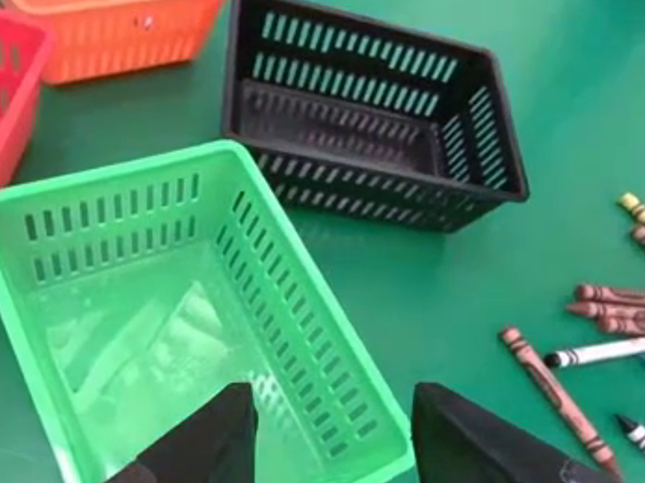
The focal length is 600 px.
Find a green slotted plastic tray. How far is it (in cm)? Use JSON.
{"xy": [181, 322], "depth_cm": 27.3}
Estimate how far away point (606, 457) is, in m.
0.297
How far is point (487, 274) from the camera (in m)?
0.341
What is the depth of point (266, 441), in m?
0.259
